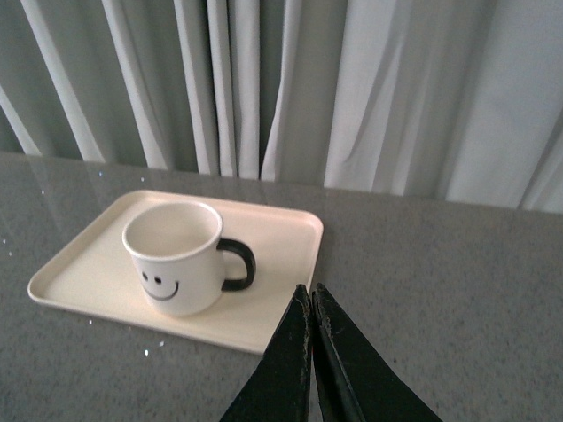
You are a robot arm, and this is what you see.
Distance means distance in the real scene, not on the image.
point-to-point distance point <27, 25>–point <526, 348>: 80 cm
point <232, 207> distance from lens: 52 cm
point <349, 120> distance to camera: 49 cm
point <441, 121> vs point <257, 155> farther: point <257, 155>
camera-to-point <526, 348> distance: 33 cm
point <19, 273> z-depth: 42 cm
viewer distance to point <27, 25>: 57 cm
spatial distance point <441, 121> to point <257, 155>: 28 cm
